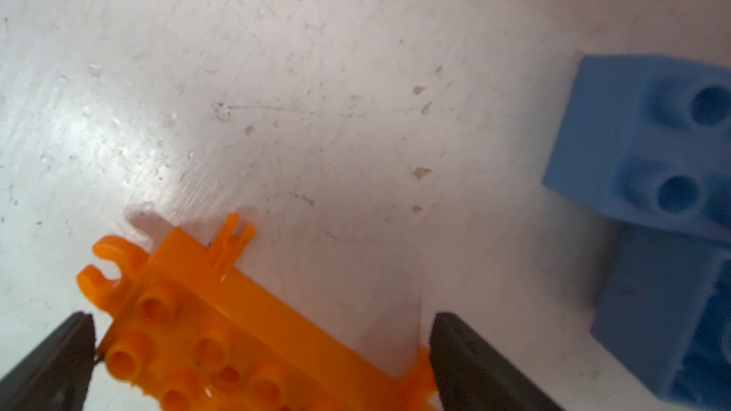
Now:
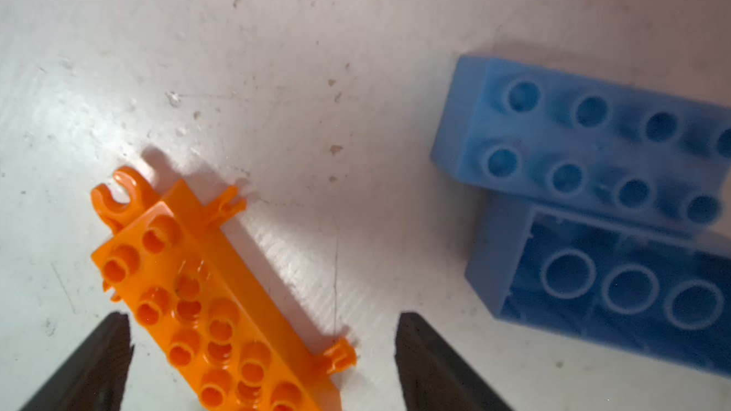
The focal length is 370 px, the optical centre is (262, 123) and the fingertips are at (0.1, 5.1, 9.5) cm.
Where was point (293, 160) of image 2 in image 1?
[367, 186]
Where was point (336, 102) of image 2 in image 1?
[424, 114]
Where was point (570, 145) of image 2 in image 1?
out of view
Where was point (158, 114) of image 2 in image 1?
[203, 129]
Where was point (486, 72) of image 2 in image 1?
[647, 74]
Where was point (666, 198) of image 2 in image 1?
out of view
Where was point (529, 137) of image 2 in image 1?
[715, 160]
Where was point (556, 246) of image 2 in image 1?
out of view
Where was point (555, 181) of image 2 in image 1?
out of view
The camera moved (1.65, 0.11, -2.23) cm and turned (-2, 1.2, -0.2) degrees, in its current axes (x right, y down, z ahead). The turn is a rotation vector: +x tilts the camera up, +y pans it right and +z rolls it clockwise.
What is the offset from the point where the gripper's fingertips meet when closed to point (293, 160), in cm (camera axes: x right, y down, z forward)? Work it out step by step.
Match in image 1: (367, 186)
Lens distortion: small
Without the rotation = (367, 186) rotated by (2, -1.2, 0.2) degrees = (358, 173)
Shift in x = 358 - 293 = 65 px
Pixels from centre = 358 - 262 = 96 px
Depth = (focal length * move right - pixels from centre * move ahead) / shift = (370 * 1.65 - 96 * (-2.23)) / 65 = (610.5 - (-214.08)) / 65 = 824.58 / 65 = 12.7 cm
Right of the camera = (x - centre x) * depth / focal length = (293 - 262) * 12.7 / 370 = 1.1 cm
Down from the camera = (y - centre y) * depth / focal length = (160 - 123) * 12.7 / 370 = 1.3 cm
Offset = (right, down, depth) - fingertips = (1.1, 1.3, 12.7) - (0.1, 5.1, 9.5) = (1.0, -3.8, 3.2) cm
Would closing now pinch that exact spot? no
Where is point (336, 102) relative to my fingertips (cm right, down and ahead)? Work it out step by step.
Match in image 1: (424, 114)
Lens distortion: small
Without the rotation = (424, 114) rotated by (2, -1.2, 0.2) degrees = (415, 102)
Shift in x = 415 - 336 = 79 px
Pixels from centre = 415 - 262 = 153 px
Depth = (focal length * move right - pixels from centre * move ahead) / shift = (370 * 1.65 - 153 * (-2.23)) / 79 = (610.5 - (-341.19)) / 79 = 951.69 / 79 = 12.0 cm
Right of the camera = (x - centre x) * depth / focal length = (336 - 262) * 12.0 / 370 = 2.4 cm
Down from the camera = (y - centre y) * depth / focal length = (102 - 123) * 12.0 / 370 = -0.7 cm
Offset = (right, down, depth) - fingertips = (2.4, -0.7, 12.0) - (0.1, 5.1, 9.5) = (2.3, -5.8, 2.5) cm
Would closing now pinch that exact spot? no
